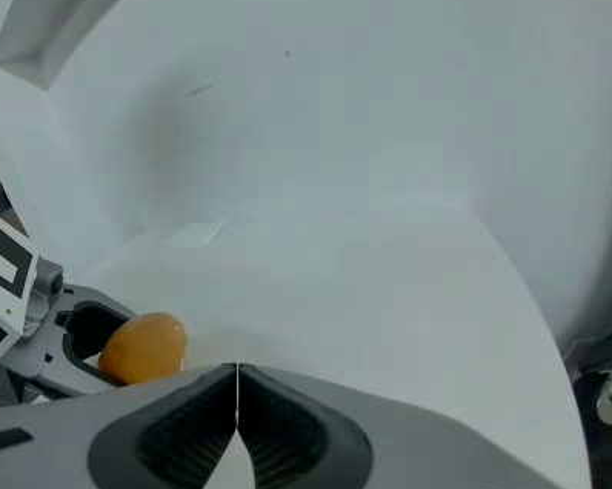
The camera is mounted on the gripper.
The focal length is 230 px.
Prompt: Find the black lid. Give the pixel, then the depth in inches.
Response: This photo doesn't show any black lid.

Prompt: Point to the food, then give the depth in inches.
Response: <142, 348>, 5.5 inches

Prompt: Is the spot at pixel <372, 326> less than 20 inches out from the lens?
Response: yes

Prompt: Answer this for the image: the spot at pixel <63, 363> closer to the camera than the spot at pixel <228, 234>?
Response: yes

